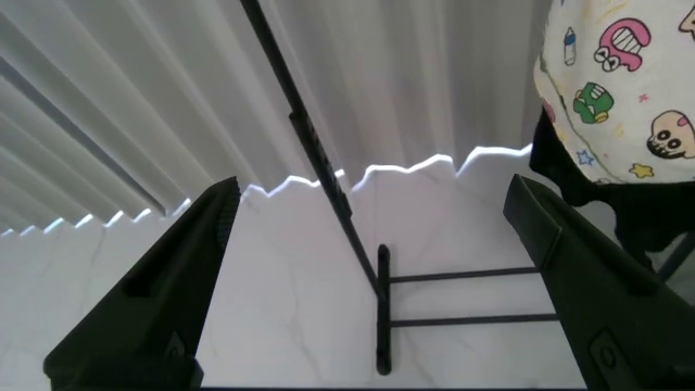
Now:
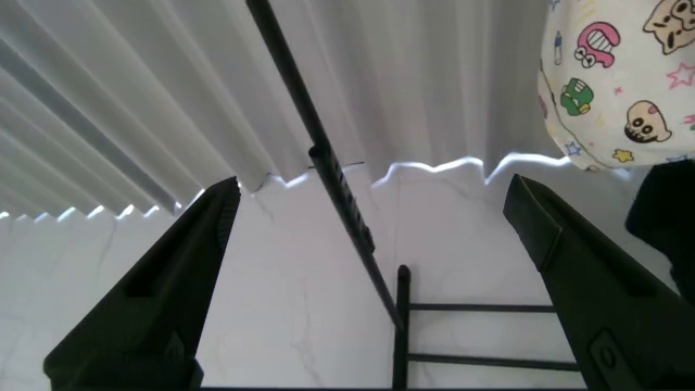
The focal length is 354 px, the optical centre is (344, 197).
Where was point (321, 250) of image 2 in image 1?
[306, 239]
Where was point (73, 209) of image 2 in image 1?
[61, 220]
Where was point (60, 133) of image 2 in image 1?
[51, 140]
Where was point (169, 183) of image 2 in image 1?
[158, 189]
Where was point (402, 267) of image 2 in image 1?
[381, 246]
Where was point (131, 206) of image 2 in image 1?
[121, 213]
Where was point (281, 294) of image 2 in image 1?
[270, 281]
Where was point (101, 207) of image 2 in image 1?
[90, 216]
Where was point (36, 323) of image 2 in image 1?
[26, 330]
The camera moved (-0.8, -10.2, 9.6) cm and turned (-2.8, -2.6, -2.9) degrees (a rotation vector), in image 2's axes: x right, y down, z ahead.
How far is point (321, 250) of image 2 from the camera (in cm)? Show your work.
Match in image 1: (306, 239)
Lens distortion: small
Without the rotation = (306, 239) rotated by (2.8, 2.6, 2.9) degrees = (321, 220)
Shift in y = 220 − 250 = -30 px
Pixels from centre = 220 − 197 = 23 px
Depth = (focal length × move down − pixels from centre × move ahead) / shift = (354 × (-10.2) − 23 × 9.6) / (-30) = (-3610.8 − 220.8) / (-30) = -3831.6 / (-30) = 127.7 cm
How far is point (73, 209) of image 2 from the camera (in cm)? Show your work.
Match in image 1: (61, 220)
Lens distortion: small
Without the rotation = (61, 220) rotated by (2.8, 2.6, 2.9) degrees = (86, 189)
Shift in y = 189 − 209 = -20 px
Pixels from centre = 189 − 197 = -8 px
Depth = (focal length × move down − pixels from centre × move ahead) / shift = (354 × (-10.2) − (-8) × 9.6) / (-20) = (-3610.8 − (-76.8)) / (-20) = -3534 / (-20) = 176.7 cm
